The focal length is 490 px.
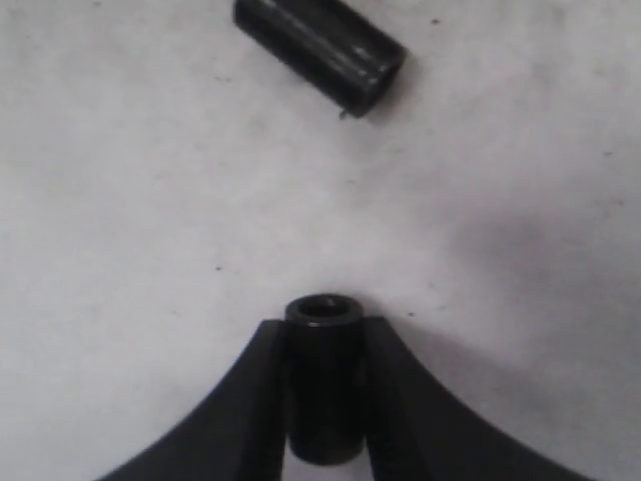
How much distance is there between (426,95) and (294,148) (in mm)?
32

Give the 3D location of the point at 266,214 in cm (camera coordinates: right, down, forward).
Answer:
(-1.4, -0.1, 11.9)

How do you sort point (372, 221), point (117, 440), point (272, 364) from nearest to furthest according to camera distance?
point (272, 364) < point (372, 221) < point (117, 440)

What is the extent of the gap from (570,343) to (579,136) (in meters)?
0.045

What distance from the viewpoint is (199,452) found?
66mm

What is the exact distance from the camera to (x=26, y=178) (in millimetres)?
129

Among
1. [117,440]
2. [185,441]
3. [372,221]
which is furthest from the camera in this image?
[117,440]

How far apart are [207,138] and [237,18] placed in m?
0.029

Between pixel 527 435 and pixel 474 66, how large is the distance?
85 mm

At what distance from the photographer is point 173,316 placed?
128 millimetres

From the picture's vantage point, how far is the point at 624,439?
4.38 inches

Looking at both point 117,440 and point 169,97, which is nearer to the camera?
point 169,97

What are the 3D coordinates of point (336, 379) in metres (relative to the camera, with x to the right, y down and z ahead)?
(0.003, 0.034, 0.104)

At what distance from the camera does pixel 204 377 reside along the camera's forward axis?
130mm

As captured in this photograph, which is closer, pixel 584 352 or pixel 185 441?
pixel 185 441

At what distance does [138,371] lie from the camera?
13.3 centimetres

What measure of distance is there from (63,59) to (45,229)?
0.044 m

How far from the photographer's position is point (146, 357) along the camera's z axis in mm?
132

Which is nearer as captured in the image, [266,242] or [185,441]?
[185,441]

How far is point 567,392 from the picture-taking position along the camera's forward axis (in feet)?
0.368

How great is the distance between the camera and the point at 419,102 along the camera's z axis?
0.107 meters

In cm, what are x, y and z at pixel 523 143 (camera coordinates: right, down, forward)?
(4.2, -1.6, 10.5)

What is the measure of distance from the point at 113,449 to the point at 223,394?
0.079 metres
